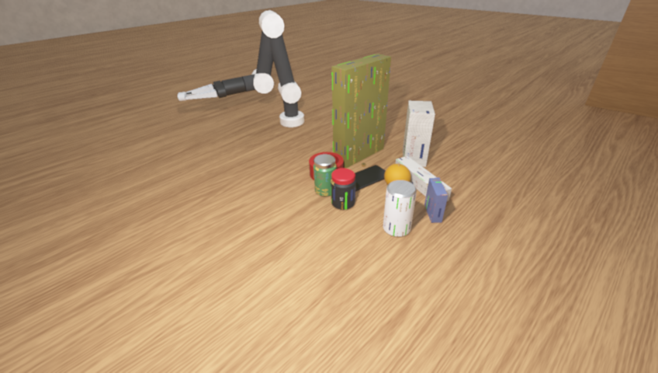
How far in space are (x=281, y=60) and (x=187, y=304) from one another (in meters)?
0.85

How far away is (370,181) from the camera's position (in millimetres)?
962

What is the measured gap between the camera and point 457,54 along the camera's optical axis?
7.076ft

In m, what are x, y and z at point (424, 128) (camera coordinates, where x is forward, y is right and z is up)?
(0.964, 0.276, 0.168)

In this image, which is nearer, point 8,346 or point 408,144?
point 8,346

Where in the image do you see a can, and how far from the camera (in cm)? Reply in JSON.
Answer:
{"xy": [399, 207], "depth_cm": 73.1}

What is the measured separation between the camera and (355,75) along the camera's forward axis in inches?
35.19

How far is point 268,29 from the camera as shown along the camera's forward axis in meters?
1.08

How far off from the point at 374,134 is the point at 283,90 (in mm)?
387

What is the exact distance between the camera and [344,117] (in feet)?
3.07

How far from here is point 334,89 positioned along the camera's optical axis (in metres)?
0.92

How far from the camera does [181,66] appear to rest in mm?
2049

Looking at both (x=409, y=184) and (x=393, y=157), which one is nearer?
(x=409, y=184)

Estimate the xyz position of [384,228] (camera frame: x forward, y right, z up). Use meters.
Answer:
(0.795, 0.133, -0.101)

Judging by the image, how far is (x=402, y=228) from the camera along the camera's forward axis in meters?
0.77

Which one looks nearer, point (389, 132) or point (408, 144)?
point (408, 144)

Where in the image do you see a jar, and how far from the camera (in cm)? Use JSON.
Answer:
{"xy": [323, 174], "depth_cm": 87.2}

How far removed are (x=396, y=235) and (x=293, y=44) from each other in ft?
6.92

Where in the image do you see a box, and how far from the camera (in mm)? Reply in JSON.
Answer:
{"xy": [435, 200], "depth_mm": 781}

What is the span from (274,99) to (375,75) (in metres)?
0.71
